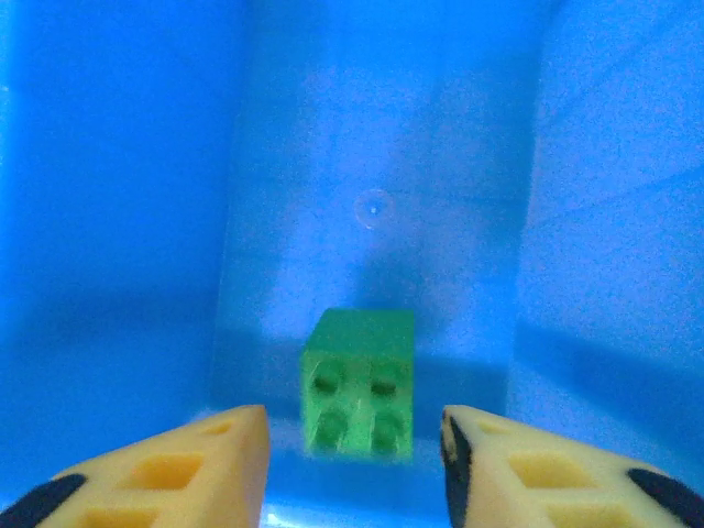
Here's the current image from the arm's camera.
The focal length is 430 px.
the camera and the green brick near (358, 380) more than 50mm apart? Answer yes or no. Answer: yes
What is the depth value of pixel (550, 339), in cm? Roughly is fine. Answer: 14
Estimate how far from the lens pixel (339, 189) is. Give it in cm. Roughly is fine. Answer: 18
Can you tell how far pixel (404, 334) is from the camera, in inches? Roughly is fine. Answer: 5
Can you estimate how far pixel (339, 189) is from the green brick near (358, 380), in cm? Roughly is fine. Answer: 10
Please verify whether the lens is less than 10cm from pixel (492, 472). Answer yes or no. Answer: yes
